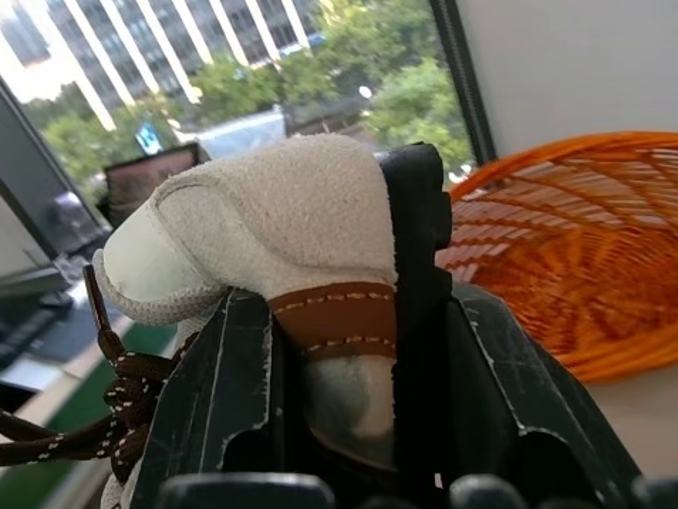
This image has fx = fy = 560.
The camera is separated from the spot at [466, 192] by 16.0 in.
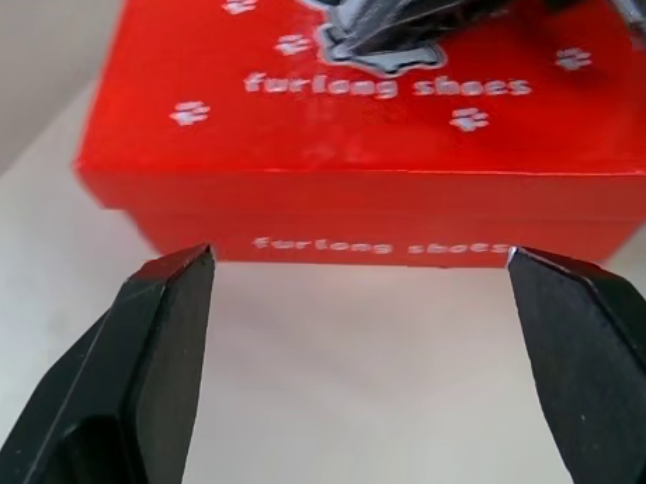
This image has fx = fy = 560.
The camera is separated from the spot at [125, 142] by 6.8 in.
